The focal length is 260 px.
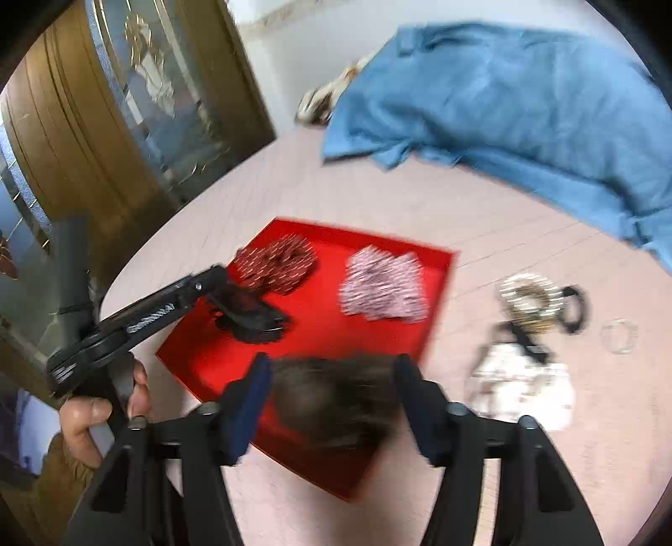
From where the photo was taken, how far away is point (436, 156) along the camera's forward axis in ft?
1.420

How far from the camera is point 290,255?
0.920 feet

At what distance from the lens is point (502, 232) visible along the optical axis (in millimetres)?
275

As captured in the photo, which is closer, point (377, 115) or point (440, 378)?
point (440, 378)

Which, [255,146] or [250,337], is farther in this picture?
[255,146]

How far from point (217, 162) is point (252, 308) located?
963 mm

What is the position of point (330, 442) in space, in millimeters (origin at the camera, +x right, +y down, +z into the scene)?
(-1, 94, 138)

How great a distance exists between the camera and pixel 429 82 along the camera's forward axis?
38.2 cm

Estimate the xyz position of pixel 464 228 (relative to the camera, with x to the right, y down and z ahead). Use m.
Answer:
(0.171, -0.078, 0.293)

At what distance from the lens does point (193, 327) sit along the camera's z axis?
25.4 centimetres

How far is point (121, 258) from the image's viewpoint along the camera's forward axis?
2.337ft

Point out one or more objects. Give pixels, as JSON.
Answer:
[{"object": "blurred brown hairpiece", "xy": [336, 399]}]

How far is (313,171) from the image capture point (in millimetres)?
489

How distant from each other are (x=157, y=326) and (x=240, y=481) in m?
0.140

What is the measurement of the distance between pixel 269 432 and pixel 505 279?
0.898 feet

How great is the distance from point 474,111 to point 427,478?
20.72 inches

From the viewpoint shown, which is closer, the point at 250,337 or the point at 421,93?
the point at 250,337

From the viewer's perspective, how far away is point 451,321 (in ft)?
0.719
